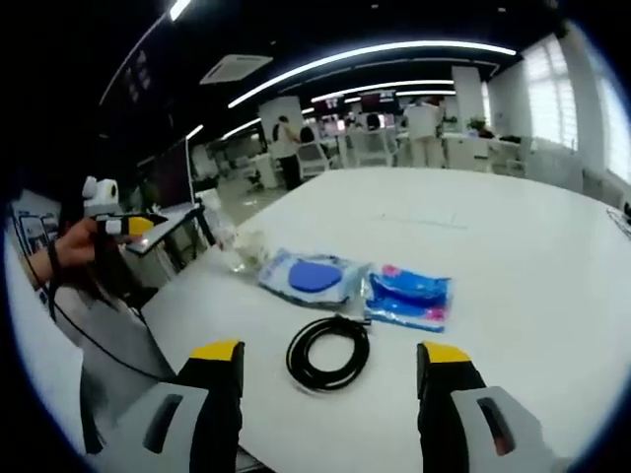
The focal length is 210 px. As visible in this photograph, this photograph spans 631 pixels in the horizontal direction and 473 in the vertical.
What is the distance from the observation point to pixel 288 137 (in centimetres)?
289.1

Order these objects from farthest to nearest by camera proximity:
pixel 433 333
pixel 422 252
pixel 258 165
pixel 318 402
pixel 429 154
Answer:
pixel 258 165 > pixel 429 154 > pixel 422 252 > pixel 433 333 > pixel 318 402

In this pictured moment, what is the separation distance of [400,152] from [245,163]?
11.278ft

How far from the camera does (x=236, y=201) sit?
3.845m

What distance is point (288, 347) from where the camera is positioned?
0.868 feet

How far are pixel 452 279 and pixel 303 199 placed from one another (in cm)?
65.5

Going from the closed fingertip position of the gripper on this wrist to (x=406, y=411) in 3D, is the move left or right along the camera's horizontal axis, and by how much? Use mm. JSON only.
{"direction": "right", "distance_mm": 81}

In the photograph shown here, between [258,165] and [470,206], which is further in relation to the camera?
[258,165]

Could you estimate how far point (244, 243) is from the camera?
1.382 ft

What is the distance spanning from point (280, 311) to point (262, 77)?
180.07 inches

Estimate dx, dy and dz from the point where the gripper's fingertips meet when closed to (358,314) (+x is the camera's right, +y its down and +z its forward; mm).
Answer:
(41, 52, 182)

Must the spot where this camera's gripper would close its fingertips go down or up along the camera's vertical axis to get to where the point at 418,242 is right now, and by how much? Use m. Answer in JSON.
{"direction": "up", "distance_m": 0.061}

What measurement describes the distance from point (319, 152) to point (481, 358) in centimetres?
282.4

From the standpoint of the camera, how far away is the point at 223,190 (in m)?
4.244

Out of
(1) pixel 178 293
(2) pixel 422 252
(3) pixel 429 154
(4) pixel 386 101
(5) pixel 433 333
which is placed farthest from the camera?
(4) pixel 386 101

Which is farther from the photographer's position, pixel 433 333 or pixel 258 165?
pixel 258 165

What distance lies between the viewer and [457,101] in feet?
12.084

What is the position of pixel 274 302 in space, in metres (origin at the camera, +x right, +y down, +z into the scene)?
(-0.093, 0.105, 0.370)

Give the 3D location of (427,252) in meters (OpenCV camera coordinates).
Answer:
(0.211, 0.015, 0.393)

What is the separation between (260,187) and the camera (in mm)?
4158

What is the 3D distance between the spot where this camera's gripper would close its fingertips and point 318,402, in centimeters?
15.4

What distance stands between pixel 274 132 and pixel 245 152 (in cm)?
187.6

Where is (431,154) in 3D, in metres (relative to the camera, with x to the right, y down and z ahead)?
(1.428, -1.223, 2.344)

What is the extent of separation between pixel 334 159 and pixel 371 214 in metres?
2.573

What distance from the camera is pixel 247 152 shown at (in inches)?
173.90

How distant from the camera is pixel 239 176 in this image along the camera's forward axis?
4.395 m
